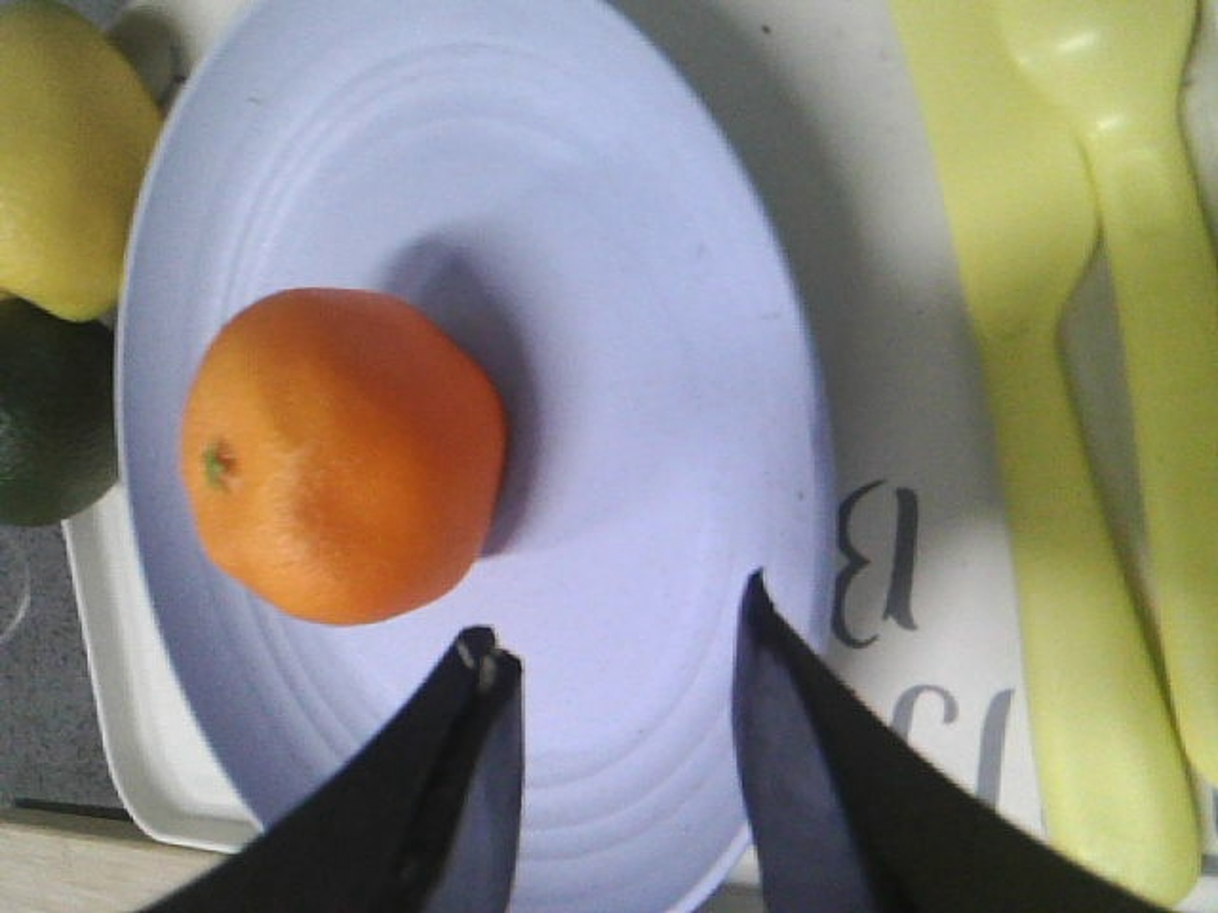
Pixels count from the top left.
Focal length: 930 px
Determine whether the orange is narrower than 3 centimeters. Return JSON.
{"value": false}
